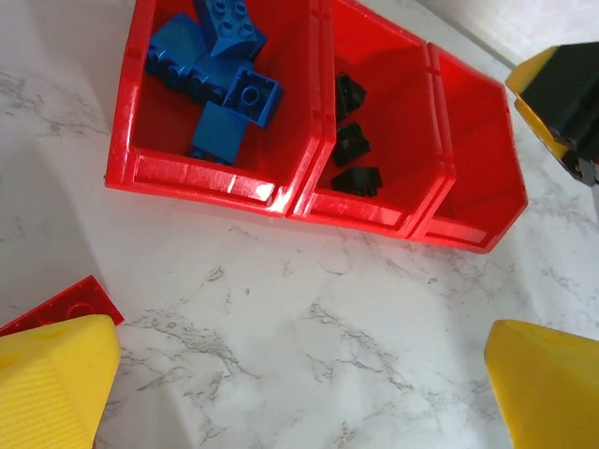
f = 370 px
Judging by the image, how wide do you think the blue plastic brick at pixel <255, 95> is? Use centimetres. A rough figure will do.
4
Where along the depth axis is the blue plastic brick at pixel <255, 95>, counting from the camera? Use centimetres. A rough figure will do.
26
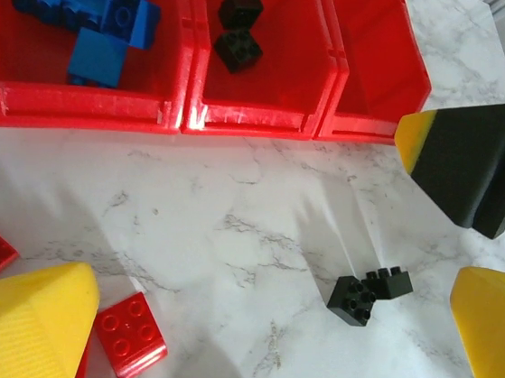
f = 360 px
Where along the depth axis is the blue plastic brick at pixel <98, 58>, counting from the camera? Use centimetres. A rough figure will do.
24
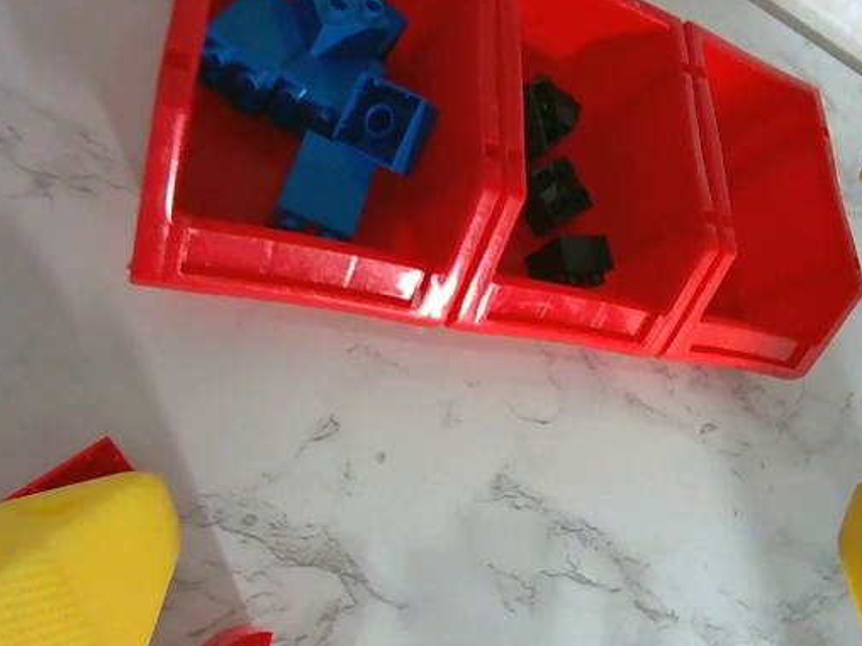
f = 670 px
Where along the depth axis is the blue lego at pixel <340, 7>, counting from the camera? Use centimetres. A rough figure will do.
27
